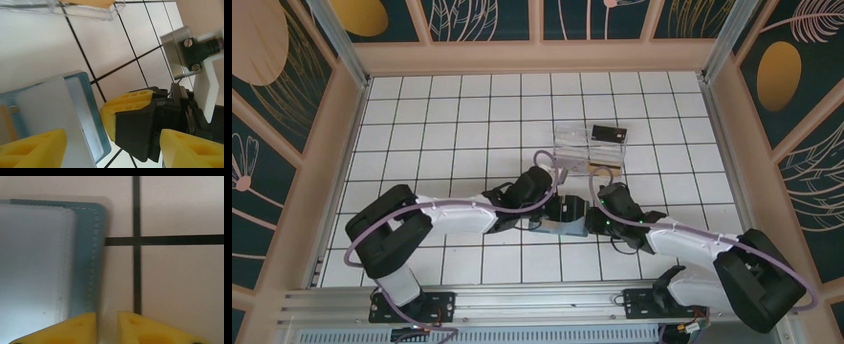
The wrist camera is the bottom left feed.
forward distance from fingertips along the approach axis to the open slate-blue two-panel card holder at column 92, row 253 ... 1.6 cm
